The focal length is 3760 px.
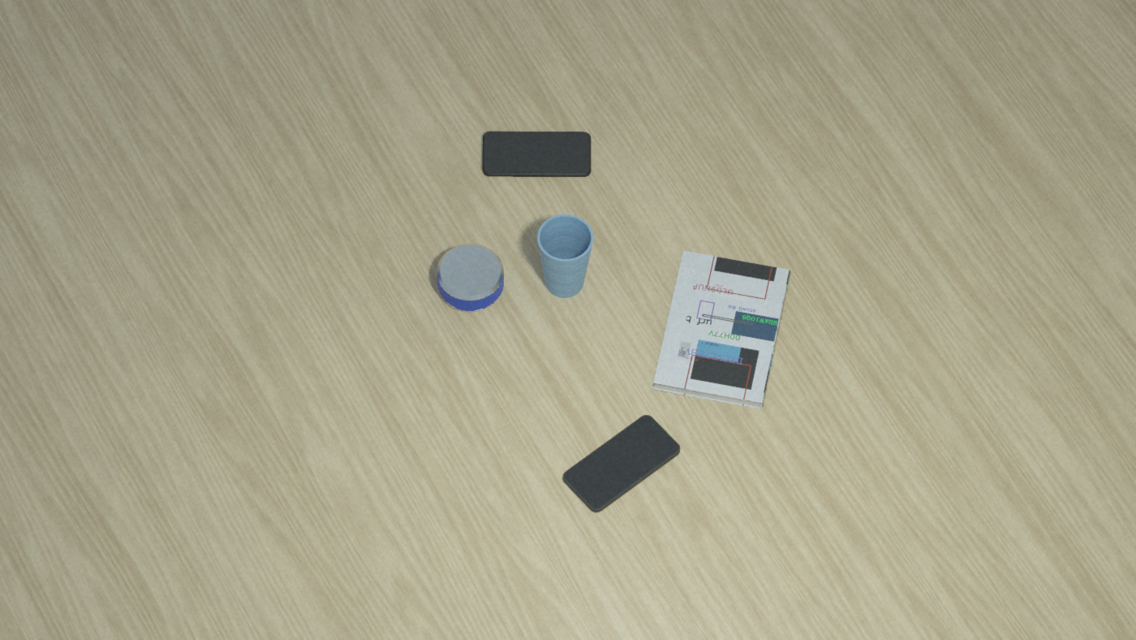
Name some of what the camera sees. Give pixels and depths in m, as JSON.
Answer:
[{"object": "phone", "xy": [536, 154], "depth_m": 4.883}]

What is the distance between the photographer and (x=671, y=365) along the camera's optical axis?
4.71 metres

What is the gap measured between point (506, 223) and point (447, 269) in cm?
12.4

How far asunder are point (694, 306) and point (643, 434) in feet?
0.64

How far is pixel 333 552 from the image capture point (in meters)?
4.58

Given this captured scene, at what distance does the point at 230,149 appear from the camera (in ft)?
16.05

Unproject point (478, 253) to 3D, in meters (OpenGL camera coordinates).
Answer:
(-0.114, 0.084, -4.769)

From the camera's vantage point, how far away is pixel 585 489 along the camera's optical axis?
4.62m

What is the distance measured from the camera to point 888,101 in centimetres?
494.6

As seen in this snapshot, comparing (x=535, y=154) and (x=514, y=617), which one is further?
(x=535, y=154)

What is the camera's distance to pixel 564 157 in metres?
4.88

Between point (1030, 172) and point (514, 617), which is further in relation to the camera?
point (1030, 172)

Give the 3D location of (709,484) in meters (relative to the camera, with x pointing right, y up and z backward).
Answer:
(0.175, -0.203, -4.635)

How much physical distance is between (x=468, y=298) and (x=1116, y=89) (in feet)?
3.02

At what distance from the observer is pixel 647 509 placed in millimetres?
4615

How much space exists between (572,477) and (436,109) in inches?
23.10

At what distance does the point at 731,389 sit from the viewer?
468.9cm
